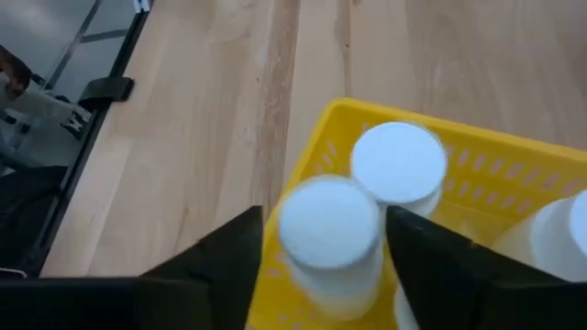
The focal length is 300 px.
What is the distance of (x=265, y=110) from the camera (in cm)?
22.1

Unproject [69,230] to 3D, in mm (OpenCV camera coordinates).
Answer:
(-169, 48, 220)

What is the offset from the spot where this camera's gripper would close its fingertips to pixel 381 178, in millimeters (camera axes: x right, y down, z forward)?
(23, -14, 6)

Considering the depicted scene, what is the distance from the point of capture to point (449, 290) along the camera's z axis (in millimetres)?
68

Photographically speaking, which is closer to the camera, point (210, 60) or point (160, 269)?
point (160, 269)

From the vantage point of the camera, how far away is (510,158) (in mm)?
129

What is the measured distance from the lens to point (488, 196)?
0.489 ft

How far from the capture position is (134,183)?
22.3 centimetres

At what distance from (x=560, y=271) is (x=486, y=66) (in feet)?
0.49

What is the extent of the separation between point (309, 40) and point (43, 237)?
0.26m

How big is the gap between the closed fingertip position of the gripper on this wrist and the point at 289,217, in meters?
0.01

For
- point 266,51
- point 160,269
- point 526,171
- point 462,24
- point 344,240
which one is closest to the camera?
point 160,269

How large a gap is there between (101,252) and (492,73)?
11.36 inches

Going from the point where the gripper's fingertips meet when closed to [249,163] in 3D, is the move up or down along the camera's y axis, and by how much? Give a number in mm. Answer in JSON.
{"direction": "up", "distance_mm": 20}

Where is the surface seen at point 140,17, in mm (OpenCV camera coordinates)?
(-166, -160, 316)

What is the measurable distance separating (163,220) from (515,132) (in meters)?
0.23

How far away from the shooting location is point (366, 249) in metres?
0.10

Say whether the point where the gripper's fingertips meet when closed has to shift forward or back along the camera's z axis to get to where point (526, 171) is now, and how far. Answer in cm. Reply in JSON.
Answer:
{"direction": "forward", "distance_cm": 2.1}

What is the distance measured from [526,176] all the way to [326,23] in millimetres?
183

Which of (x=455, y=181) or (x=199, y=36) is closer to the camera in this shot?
(x=455, y=181)

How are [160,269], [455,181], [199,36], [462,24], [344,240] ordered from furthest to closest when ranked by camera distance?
[199,36] > [462,24] > [455,181] > [344,240] > [160,269]

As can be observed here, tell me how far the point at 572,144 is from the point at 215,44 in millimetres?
266

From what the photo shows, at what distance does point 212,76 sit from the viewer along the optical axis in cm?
24.9

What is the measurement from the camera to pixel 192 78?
0.834ft

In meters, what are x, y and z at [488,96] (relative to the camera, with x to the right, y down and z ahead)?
(0.120, -0.043, 0.183)

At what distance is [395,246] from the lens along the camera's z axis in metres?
0.10
